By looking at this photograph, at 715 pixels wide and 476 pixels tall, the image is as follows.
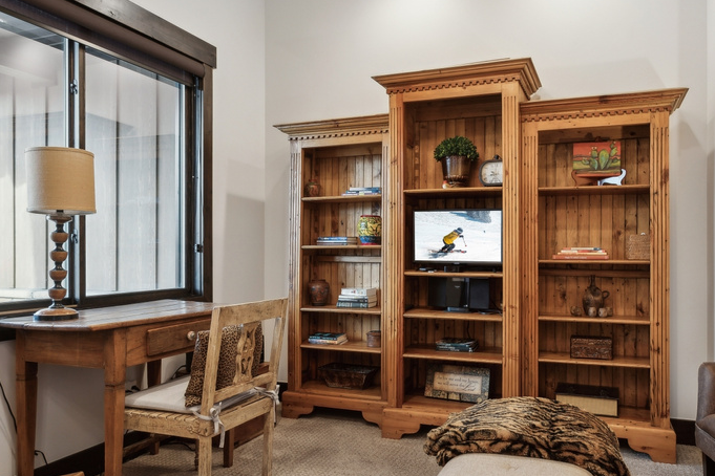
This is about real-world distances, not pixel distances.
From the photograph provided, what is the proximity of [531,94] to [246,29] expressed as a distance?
2.31 meters

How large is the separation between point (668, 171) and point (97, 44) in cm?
327

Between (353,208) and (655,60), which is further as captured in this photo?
(353,208)

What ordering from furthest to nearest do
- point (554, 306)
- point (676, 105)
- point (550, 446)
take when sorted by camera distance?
point (554, 306) → point (676, 105) → point (550, 446)

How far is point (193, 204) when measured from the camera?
371 centimetres

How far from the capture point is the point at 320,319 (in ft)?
12.9

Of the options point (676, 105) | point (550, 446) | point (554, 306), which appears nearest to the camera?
point (550, 446)

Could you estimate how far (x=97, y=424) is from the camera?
2.93 metres

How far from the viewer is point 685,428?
2829 millimetres

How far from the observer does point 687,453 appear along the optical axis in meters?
2.64

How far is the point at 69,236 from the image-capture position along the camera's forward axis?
2.86 metres

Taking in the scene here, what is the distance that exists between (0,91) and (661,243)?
11.5ft

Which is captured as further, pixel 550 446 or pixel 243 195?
pixel 243 195

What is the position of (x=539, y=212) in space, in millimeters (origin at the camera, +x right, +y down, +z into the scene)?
(1165, -165, 3053)

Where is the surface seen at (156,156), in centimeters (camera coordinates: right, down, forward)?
(-129, -53, 353)

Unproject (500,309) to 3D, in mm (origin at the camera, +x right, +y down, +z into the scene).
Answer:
(949, 475, 3170)

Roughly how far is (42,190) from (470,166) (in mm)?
2313

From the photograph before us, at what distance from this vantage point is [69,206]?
7.83ft

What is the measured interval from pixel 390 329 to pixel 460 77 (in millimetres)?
1658

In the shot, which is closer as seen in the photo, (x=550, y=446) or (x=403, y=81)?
(x=550, y=446)

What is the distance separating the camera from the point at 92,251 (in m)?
3.04

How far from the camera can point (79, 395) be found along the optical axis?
2.85 meters

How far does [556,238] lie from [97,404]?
9.52 ft
